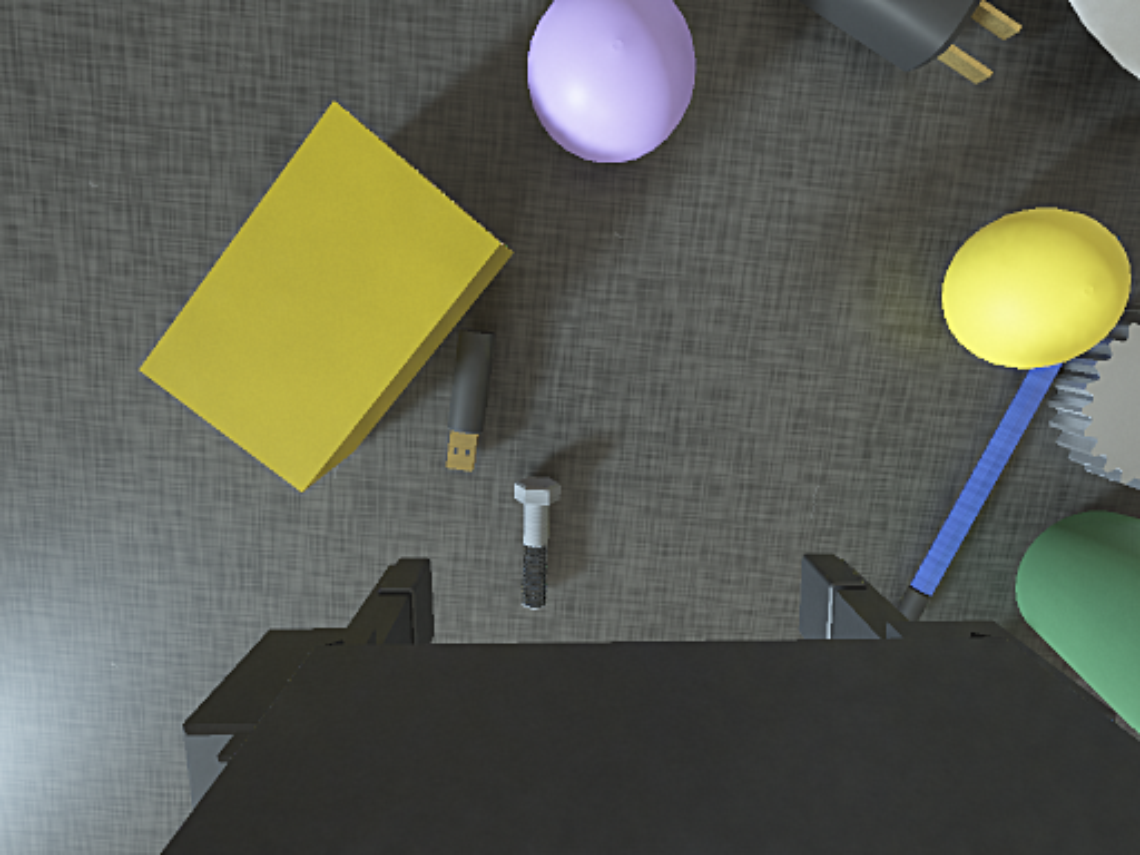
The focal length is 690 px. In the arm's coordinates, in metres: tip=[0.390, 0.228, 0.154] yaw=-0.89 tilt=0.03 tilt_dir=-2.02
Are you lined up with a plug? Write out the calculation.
Plug: pixel (468, 395)
Where the gripper would land: (600, 506)
Offset right in the image ≈ -0.039 m
Offset up in the image ≈ 0.039 m
Image right, in the arm's axes = (cos(yaw), sin(yaw)) = (cos(-0.89), sin(-0.89)) = (0.629, -0.777)
Image up, in the arm's axes = (-sin(yaw), cos(yaw)) = (0.777, 0.629)
Move = offset right * image right + offset up * image up = -0.039 * (0.629, -0.777) + 0.039 * (0.777, 0.629) = (0.006, 0.055) m
Goal = tip + move = (0.390, 0.228) + (0.006, 0.055) = (0.396, 0.283) m
Distance to move = sqrt(0.006^2 + 0.055^2) = 0.055 m
Lined up (within 0.02 m)? 0.055 >= 0.02, so no
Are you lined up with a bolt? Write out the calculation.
Bolt: pixel (535, 535)
Where the gripper would land: (600, 506)
Offset right in the image ≈ -0.020 m
Offset up in the image ≈ -0.006 m
Image right, in the arm's axes = (cos(yaw), sin(yaw)) = (cos(-0.89), sin(-0.89)) = (0.629, -0.777)
Image up, in the arm's axes = (-sin(yaw), cos(yaw)) = (0.777, 0.629)
Move = offset right * image right + offset up * image up = -0.020 * (0.629, -0.777) + (-0.006) * (0.777, 0.629) = (-0.017, 0.012) m
Goal = tip + move = (0.390, 0.228) + (-0.017, 0.012) = (0.373, 0.240) m
Distance to move = sqrt((-0.017)^2 + 0.012^2) = 0.021 m
Lined up (within 0.02 m)? 0.021 >= 0.02, so no
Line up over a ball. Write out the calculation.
Ball: pixel (611, 76)
Where the gripper would land: (600, 506)
Offset right in the image ≈ 0.001 m
Offset up in the image ≈ 0.116 m
Image right, in the arm's axes = (cos(yaw), sin(yaw)) = (cos(-0.89), sin(-0.89)) = (0.629, -0.777)
Image up, in the arm's axes = (-sin(yaw), cos(yaw)) = (0.777, 0.629)
Move = offset right * image right + offset up * image up = 0.001 * (0.629, -0.777) + 0.116 * (0.777, 0.629) = (0.091, 0.072) m
Goal = tip + move = (0.390, 0.228) + (0.091, 0.072) = (0.481, 0.300) m
Distance to move = sqrt(0.091^2 + 0.072^2) = 0.116 m
Lined up to begin with (within 0.02 m)? 0.116 >= 0.02, so no
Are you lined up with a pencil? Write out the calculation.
Pencil: pixel (976, 490)
Where the gripper would land: (600, 506)
Offset right in the image ≈ 0.117 m
Offset up in the image ≈ 0.005 m
Image right, in the arm's axes = (cos(yaw), sin(yaw)) = (cos(-0.89), sin(-0.89)) = (0.629, -0.777)
Image up, in the arm's axes = (-sin(yaw), cos(yaw)) = (0.777, 0.629)
Move = offset right * image right + offset up * image up = 0.117 * (0.629, -0.777) + 0.005 * (0.777, 0.629) = (0.077, -0.088) m
Goal = tip + move = (0.390, 0.228) + (0.077, -0.088) = (0.467, 0.140) m
Distance to move = sqrt(0.077^2 + (-0.088)^2) = 0.117 m
Lined up (within 0.02 m)? 0.117 >= 0.02, so no
